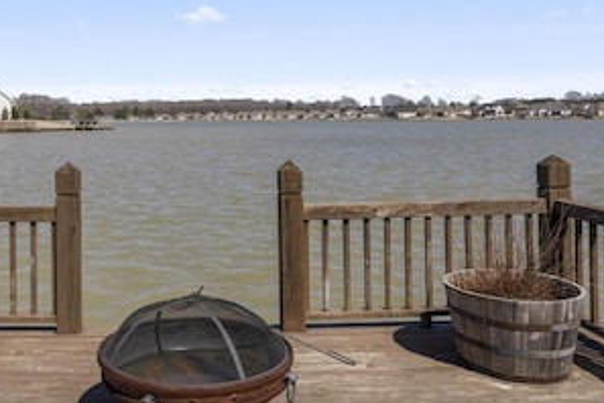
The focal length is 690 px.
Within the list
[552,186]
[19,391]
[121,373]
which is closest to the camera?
[121,373]

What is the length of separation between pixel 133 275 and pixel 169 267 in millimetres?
906

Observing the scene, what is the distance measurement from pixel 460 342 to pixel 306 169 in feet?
109

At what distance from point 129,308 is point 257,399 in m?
7.58

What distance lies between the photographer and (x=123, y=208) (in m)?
20.8

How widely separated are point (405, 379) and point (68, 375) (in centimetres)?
231

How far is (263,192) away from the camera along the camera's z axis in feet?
87.8

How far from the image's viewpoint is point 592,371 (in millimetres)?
5452

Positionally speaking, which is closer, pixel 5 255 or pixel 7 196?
pixel 5 255

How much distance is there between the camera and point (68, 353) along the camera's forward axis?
5.20 meters

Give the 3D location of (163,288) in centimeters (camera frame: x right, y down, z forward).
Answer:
(-241, 149, 1193)

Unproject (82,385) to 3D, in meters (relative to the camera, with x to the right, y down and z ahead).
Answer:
(-1.47, 1.23, 4.59)

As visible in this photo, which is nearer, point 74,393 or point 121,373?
point 121,373

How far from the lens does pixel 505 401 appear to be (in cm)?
480

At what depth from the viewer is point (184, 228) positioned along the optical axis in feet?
57.9

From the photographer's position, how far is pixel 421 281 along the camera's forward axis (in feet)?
44.0

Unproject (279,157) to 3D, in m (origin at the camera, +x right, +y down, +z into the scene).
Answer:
(-1.81, -3.23, 51.04)

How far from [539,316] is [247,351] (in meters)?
2.22

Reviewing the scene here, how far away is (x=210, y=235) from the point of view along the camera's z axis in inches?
666

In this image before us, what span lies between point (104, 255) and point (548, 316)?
10.8 metres

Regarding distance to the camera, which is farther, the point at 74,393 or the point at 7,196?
the point at 7,196

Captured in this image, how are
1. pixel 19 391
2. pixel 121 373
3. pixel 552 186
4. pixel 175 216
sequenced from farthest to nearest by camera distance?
pixel 175 216 → pixel 552 186 → pixel 19 391 → pixel 121 373

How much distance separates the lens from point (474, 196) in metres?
24.6
